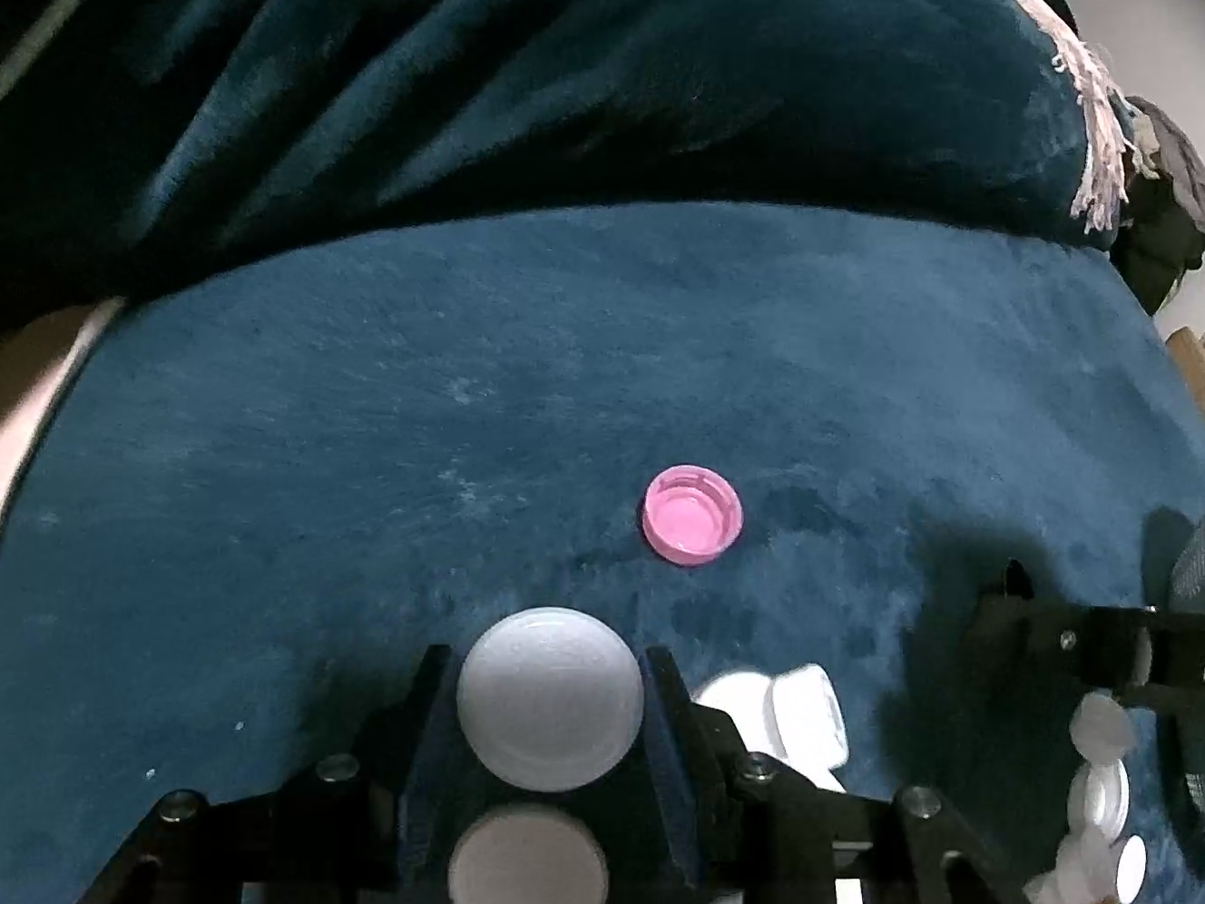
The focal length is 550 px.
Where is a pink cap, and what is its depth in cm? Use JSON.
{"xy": [691, 518], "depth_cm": 16.9}
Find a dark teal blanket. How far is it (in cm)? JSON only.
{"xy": [467, 81], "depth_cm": 18.9}
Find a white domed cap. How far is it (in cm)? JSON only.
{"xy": [551, 712], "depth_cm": 10.7}
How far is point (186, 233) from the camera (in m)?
0.203
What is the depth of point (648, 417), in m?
0.195
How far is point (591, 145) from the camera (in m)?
0.232
